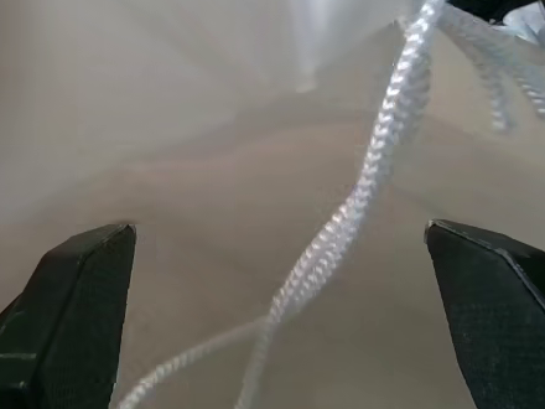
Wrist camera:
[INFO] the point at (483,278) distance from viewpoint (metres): 0.08
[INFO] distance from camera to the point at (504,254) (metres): 0.08
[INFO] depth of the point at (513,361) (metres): 0.07
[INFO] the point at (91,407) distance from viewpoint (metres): 0.07
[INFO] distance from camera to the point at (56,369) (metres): 0.06
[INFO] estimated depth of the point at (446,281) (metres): 0.10
